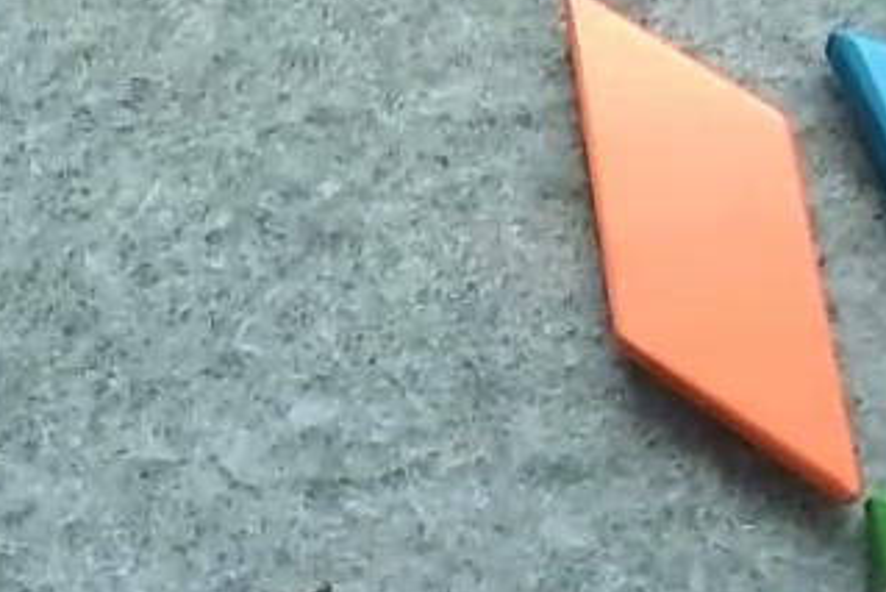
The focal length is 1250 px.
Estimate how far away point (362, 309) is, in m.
0.17
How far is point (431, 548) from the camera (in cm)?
16.0
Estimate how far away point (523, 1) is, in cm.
17.3
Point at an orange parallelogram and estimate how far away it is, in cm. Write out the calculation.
Location: (698, 193)
Edge pixels: (603, 266), (808, 226)
Size in pixels = sqrt((808 - 603)^2 + (266 - 226)^2) = 209 px
True size: about 2.4 cm
Distance = focal length * true size / size in pixels = 1250 * 2.4 / 209 = 14.4 cm
